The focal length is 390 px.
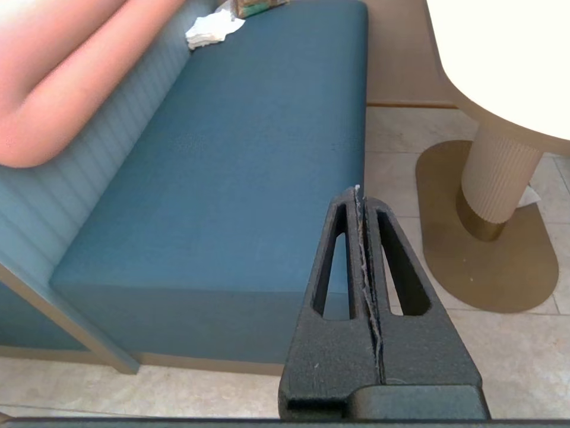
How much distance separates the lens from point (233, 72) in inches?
41.77

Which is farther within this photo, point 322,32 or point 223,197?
point 322,32

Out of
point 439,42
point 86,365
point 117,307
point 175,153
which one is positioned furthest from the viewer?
point 86,365

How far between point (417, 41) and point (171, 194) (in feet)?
3.92

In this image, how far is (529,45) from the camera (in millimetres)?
469

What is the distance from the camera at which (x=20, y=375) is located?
1.06 meters

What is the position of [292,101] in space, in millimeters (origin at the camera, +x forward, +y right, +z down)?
(933, 19, -270)

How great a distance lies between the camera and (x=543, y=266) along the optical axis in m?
1.07

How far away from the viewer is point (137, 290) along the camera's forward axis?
2.110 feet

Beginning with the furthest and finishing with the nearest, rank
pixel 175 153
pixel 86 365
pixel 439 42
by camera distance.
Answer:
pixel 86 365
pixel 175 153
pixel 439 42

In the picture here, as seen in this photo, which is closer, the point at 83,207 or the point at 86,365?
the point at 83,207

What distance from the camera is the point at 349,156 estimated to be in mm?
786

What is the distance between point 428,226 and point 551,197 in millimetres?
470

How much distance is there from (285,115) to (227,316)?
47.0 cm

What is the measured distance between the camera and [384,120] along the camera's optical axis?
5.248 feet

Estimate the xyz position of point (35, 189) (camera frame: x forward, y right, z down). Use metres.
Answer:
(0.643, -0.390, -0.039)

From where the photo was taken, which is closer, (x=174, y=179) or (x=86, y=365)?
(x=174, y=179)

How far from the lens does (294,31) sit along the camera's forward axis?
119.0cm

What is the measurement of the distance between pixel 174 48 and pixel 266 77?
0.28 meters

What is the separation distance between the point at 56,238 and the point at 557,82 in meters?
0.77

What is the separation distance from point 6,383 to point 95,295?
2.080 ft

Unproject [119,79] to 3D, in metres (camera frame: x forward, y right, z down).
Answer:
(0.739, -0.302, -0.245)

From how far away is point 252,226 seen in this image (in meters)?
0.69
